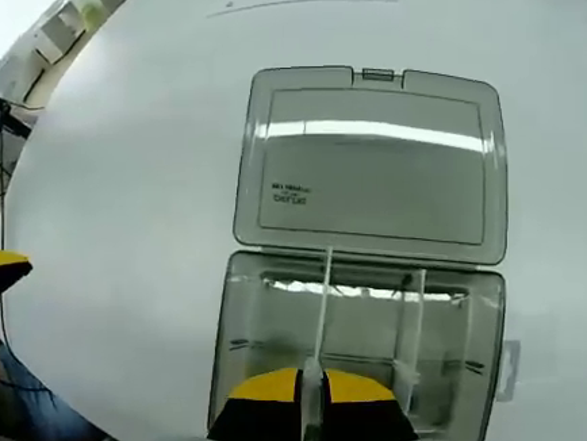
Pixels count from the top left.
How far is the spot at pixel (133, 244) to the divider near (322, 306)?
184 mm
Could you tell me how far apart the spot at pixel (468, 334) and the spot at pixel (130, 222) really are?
305 mm
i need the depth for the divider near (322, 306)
179 mm
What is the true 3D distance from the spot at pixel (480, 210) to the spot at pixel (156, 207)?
259 mm
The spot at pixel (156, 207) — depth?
245 mm
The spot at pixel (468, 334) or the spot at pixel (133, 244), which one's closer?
the spot at pixel (468, 334)
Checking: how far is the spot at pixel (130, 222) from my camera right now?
247 mm
